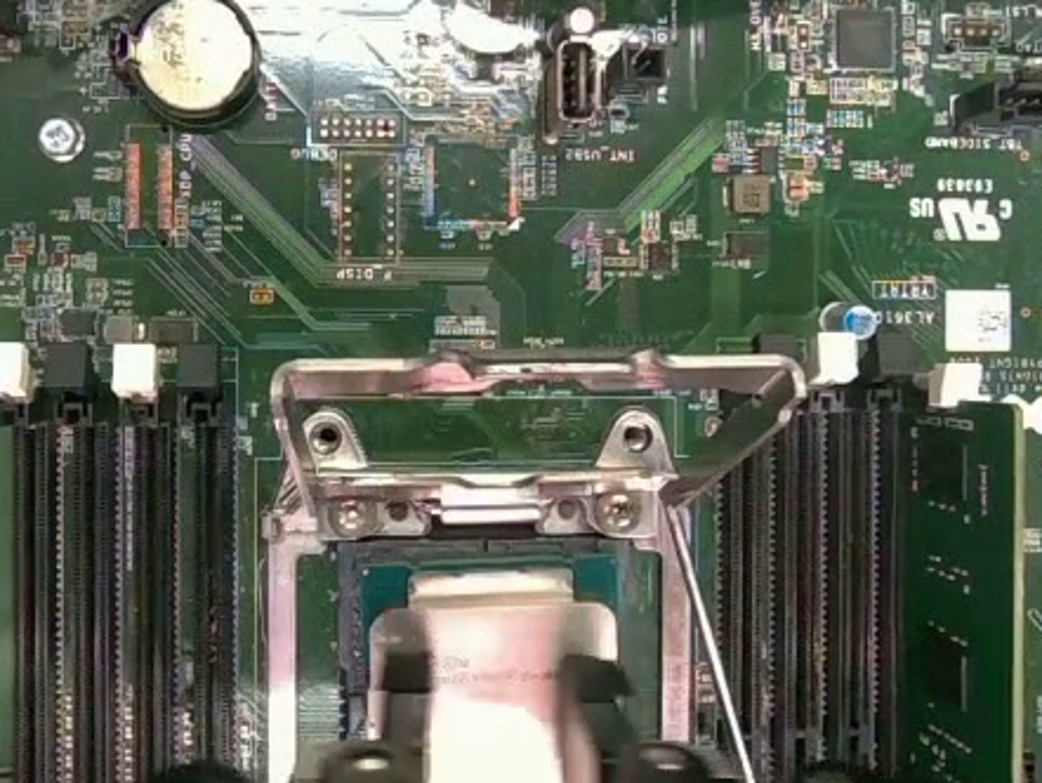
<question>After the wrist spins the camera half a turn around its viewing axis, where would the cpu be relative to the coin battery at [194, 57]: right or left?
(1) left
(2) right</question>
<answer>1</answer>
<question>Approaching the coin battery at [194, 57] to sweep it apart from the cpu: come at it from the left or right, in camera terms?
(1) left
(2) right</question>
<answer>2</answer>
